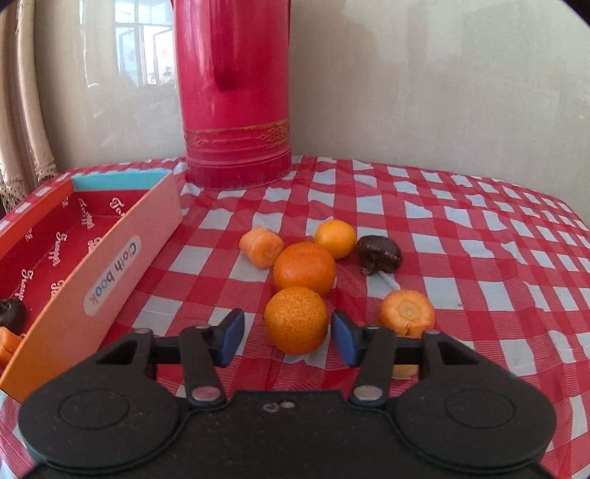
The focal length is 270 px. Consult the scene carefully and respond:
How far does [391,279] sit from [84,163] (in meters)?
0.68

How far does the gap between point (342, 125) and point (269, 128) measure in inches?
6.14

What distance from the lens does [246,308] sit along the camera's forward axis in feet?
0.60

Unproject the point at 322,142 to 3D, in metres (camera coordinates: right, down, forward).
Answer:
(0.055, -0.176, 0.423)

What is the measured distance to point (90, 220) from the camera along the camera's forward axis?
27.7 centimetres

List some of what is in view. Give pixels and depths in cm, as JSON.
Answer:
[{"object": "tall red thermos", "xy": [236, 92], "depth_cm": 26.1}, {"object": "dark brown fruit", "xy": [379, 255], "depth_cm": 19.5}, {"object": "red box", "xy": [111, 265], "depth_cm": 16.2}]

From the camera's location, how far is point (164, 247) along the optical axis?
0.24 m

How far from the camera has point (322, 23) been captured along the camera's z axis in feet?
1.00

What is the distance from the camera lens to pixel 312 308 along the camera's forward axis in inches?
5.69

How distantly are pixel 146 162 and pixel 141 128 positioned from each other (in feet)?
0.27

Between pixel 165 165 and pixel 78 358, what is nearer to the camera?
pixel 78 358

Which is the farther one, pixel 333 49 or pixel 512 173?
pixel 512 173

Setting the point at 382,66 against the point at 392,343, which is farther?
the point at 382,66

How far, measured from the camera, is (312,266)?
0.17m

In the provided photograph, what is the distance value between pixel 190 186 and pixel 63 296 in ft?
0.80

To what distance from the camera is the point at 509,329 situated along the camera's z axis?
15.5 cm

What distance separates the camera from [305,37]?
32.3 centimetres

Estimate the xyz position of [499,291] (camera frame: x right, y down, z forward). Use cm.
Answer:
(18.4, 3.6, 18.6)
